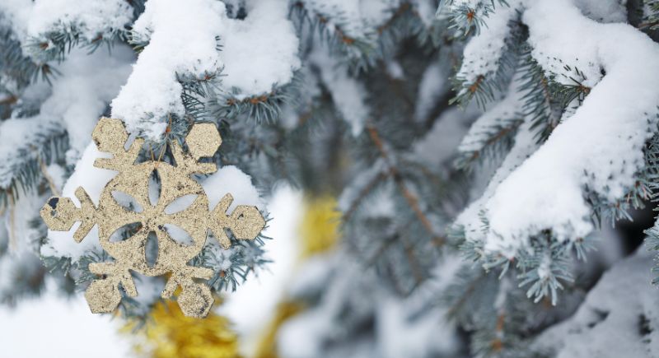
### Sanity check: how long is the snowflake ornament really? [m] Roughly is fine. Return JSON.
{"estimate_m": 0.10}

### In three-dimensional space, how far apart are the snowflake ornament at pixel (152, 218) and the brown twig at pixel (404, 187)? [m] Roughly is fine. Return JSON.
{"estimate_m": 0.20}

